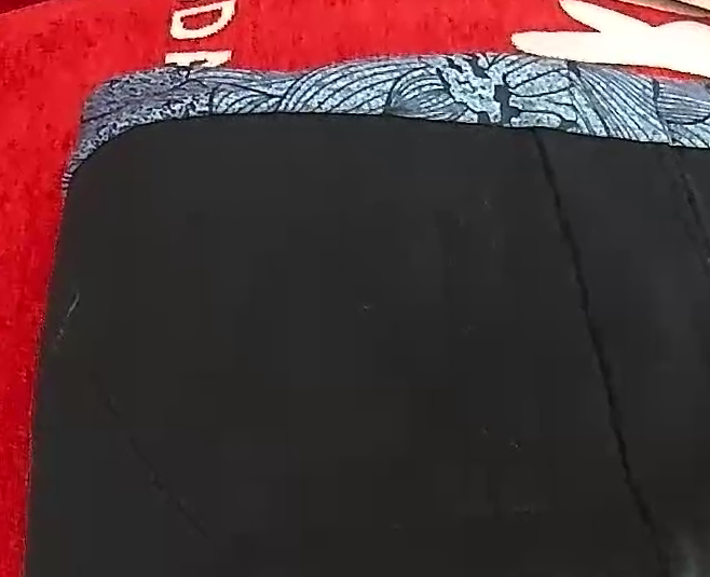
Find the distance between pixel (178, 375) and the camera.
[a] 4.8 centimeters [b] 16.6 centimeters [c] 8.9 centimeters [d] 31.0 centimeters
[b] 16.6 centimeters

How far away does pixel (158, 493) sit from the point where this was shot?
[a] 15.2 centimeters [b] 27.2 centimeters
[a] 15.2 centimeters

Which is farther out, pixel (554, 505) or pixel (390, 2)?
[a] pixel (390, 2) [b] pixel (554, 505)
[a] pixel (390, 2)

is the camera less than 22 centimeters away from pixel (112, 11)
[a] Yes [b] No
[b] No

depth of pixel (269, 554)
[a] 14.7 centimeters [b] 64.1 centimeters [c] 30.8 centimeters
[a] 14.7 centimeters

